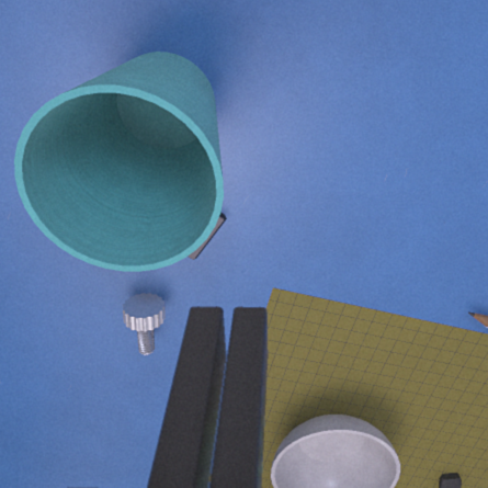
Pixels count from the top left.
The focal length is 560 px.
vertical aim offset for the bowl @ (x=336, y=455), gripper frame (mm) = down 333
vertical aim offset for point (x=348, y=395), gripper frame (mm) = down 265
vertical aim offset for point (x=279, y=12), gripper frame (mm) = up 31
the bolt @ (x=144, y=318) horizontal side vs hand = left
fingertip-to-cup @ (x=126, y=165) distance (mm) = 207
